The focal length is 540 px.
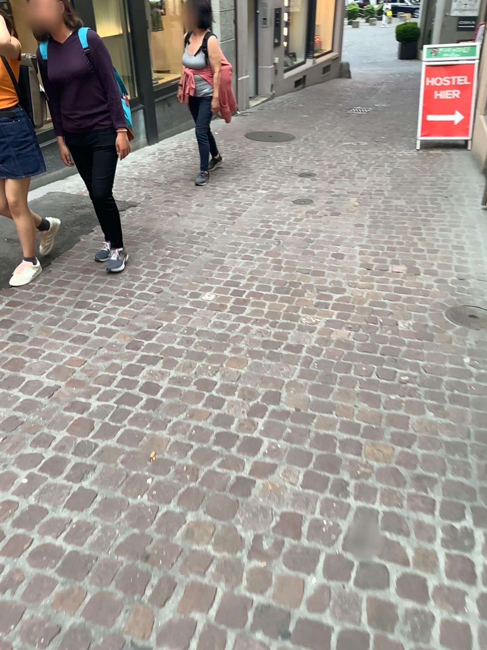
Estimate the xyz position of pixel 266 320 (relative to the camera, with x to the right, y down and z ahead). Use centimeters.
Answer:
(13, 1, 303)

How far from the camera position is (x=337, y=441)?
2133 millimetres

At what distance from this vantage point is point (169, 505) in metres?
1.86

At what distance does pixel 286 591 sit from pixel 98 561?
22.9 inches

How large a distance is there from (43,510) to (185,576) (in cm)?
57

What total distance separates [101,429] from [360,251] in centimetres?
240

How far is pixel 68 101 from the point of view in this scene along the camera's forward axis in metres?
3.19

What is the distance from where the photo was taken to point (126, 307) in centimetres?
318

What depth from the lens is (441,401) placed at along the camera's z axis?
2336 mm

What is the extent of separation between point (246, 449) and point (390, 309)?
142 cm

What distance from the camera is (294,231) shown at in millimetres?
4281

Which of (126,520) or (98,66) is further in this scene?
(98,66)

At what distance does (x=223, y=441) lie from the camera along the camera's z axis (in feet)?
7.05

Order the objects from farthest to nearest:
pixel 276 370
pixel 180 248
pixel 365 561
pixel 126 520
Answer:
pixel 180 248
pixel 276 370
pixel 126 520
pixel 365 561

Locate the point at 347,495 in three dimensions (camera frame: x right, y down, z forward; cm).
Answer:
(37, 62, 189)

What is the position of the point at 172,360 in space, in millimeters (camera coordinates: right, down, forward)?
(-347, 211, 2676)

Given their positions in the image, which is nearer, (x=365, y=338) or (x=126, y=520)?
(x=126, y=520)

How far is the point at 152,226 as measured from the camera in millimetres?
4352

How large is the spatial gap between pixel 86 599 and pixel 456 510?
1.21m

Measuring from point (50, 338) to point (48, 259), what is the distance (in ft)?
3.60

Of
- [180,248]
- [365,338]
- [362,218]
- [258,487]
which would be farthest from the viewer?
[362,218]

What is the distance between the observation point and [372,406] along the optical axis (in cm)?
232

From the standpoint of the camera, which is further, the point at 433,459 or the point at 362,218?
the point at 362,218
